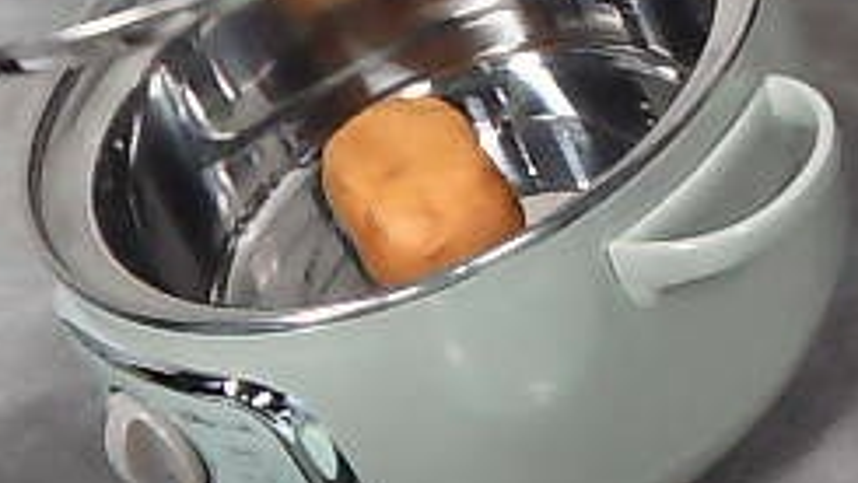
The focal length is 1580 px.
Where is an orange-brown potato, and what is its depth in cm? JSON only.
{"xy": [418, 201], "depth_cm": 48.7}
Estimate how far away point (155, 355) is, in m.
0.437
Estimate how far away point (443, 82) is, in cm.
56.7
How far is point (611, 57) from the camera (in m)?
0.555
